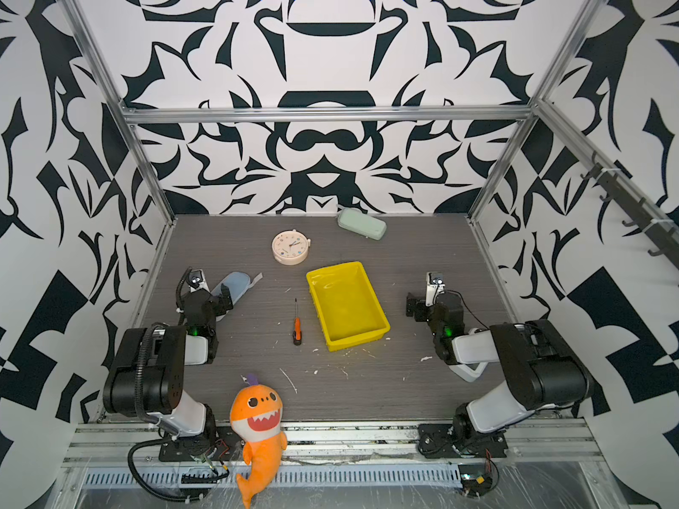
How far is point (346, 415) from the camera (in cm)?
79.5
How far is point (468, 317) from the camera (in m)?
0.834
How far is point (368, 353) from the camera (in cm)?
89.8
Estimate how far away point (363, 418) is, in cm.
79.1
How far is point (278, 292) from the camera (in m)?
1.030
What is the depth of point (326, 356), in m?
0.890
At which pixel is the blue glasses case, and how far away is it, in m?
(238, 283), 1.018 m
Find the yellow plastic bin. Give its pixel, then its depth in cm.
(350, 312), 98.7 cm
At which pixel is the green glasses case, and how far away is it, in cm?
(352, 220), 119.3 cm
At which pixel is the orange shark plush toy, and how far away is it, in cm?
(255, 415), 71.3 cm
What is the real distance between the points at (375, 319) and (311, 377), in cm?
23.5
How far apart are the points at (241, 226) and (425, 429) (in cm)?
86.7
